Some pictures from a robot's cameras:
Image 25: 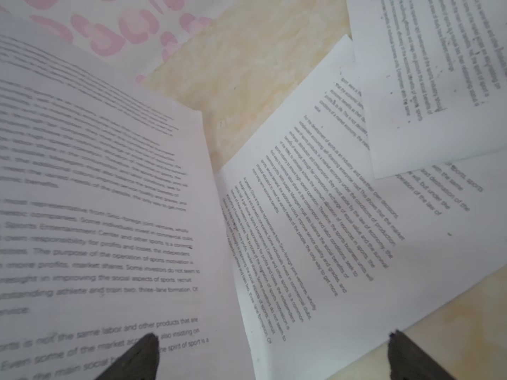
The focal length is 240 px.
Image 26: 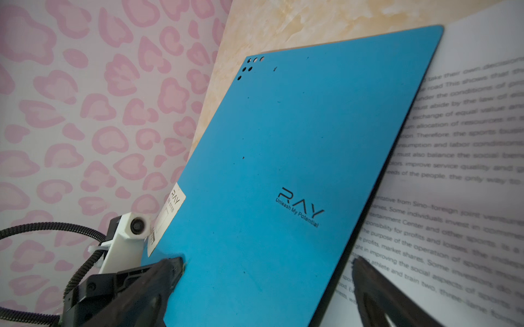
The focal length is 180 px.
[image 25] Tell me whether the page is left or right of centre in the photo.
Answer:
right
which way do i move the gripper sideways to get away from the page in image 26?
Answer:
left
